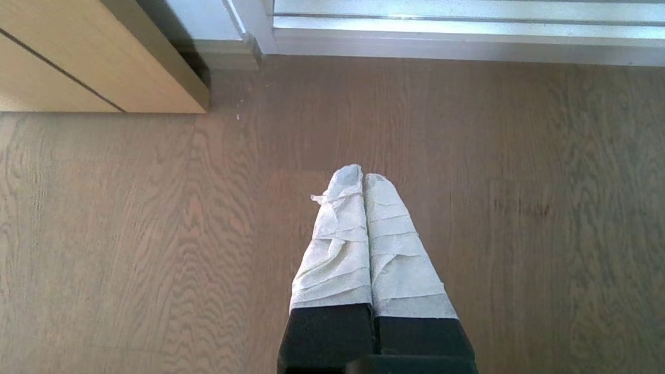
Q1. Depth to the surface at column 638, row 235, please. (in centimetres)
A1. 61.0 cm

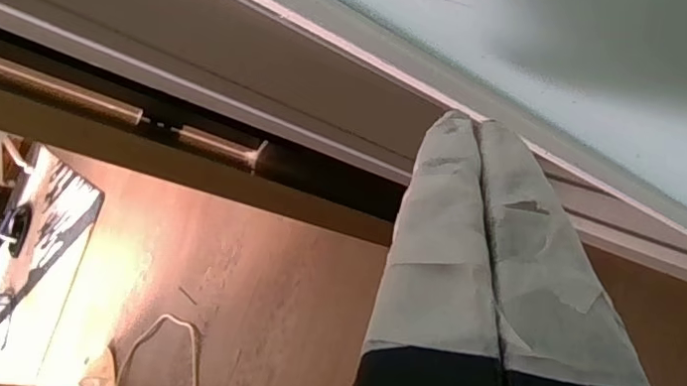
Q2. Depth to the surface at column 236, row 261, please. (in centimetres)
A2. 176.9 cm

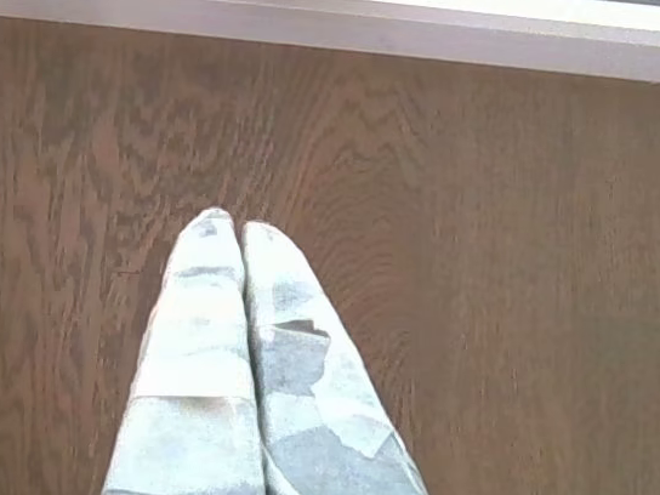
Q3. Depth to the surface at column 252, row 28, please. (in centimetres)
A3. 67.7 cm

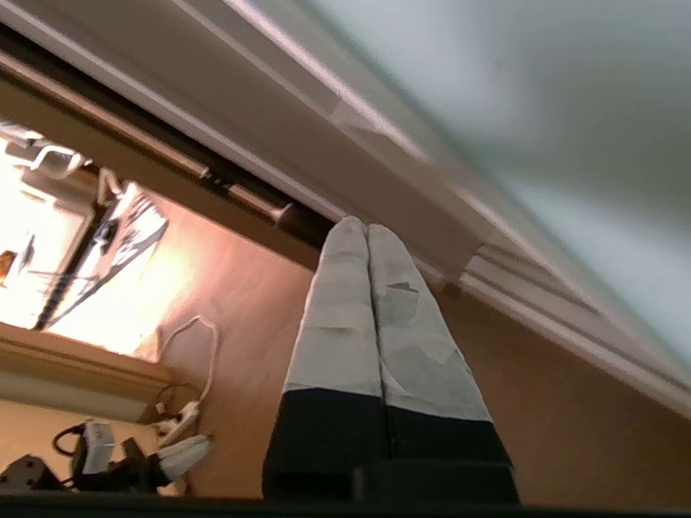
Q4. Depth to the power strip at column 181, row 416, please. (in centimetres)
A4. 167.3 cm

